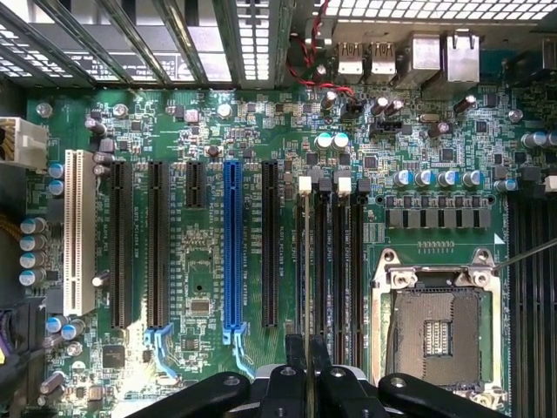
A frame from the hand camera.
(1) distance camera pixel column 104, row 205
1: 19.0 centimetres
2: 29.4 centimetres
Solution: 1: 19.0 centimetres
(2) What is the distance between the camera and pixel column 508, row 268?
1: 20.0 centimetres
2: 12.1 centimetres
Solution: 1: 20.0 centimetres
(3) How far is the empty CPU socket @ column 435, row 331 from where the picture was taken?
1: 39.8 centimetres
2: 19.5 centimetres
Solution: 2: 19.5 centimetres
